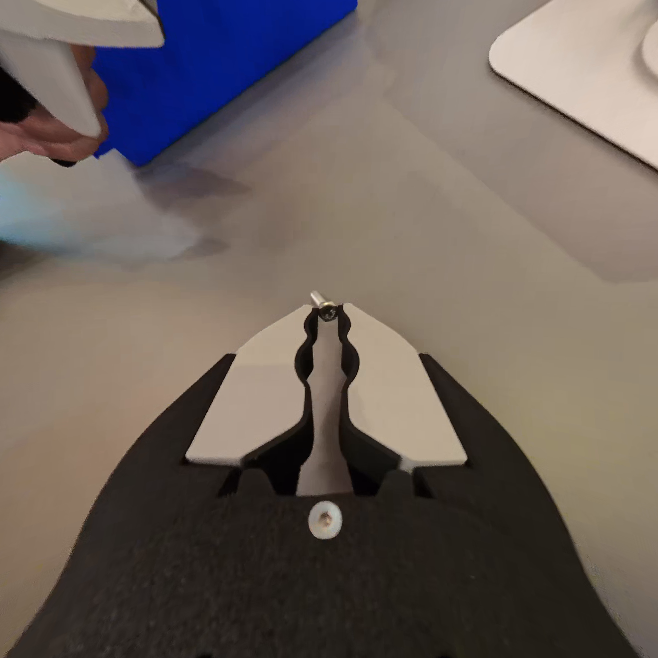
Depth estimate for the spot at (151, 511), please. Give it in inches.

2.1 in

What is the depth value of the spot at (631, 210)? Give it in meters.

0.150 m

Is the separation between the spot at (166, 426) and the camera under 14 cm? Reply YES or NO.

YES

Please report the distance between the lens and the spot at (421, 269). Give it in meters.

0.170 m

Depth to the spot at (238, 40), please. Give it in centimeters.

23.5 cm

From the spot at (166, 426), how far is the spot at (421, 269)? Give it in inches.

6.0 in

